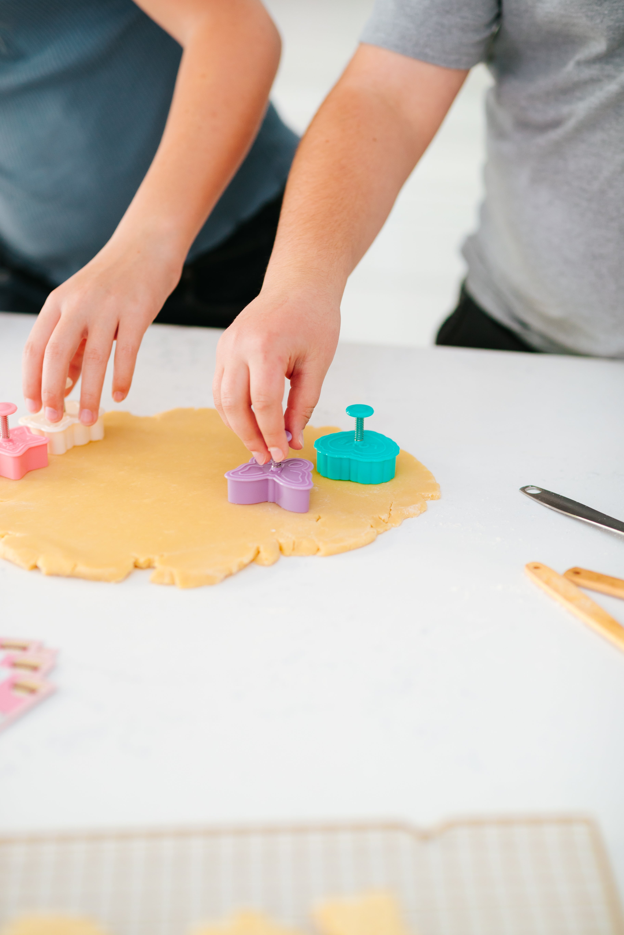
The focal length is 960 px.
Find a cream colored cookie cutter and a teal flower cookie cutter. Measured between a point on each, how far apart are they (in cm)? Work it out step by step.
Cream colored cookie cutter: at (65, 428), depth: about 70.6 cm
Teal flower cookie cutter: at (356, 453), depth: about 69.3 cm
Difference across the image: about 21.4 cm
Depth difference = 70.6 - 69.3 = 1.3 cm
Distance = sqrt(difference across the image^2 + depth difference^2) = sqrt(21.4^2 + 1.3^2) = 21.4 cm
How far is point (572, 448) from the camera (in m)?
0.755
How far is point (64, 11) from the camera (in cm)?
82.7
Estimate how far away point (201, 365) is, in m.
0.864
